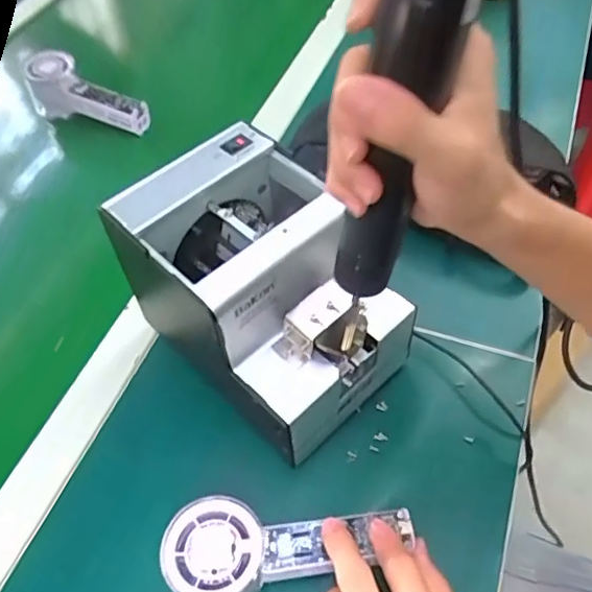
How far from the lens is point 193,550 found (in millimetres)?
341

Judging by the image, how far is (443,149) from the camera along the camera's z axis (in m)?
0.243

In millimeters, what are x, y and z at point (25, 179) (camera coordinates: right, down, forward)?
(-287, -125, 638)

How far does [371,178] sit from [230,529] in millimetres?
220

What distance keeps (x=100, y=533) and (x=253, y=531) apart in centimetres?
23.5

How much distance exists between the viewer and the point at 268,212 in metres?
0.465

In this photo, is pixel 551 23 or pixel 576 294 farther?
pixel 551 23

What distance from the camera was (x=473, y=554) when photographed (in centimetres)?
41.2

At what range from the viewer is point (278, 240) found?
14.56 inches

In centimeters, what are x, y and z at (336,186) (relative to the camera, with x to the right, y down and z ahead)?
(2.0, -5.3, 28.7)

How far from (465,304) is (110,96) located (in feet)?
1.510

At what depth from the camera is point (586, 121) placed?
4.322ft

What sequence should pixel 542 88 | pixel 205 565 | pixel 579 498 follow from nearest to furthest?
pixel 205 565
pixel 542 88
pixel 579 498

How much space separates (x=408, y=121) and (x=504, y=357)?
29.3 cm

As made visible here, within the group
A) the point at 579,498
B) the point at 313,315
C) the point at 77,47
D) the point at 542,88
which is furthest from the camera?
the point at 77,47

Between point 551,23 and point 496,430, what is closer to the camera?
point 496,430

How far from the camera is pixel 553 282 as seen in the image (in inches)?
13.22

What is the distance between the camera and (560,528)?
127.5 centimetres

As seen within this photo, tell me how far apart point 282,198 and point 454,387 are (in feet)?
0.650

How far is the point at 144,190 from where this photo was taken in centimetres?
39.2

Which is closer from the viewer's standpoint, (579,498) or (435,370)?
(435,370)

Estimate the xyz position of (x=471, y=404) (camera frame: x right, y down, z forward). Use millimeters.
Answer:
(132, 81, 445)

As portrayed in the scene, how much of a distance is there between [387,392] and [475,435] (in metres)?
0.071
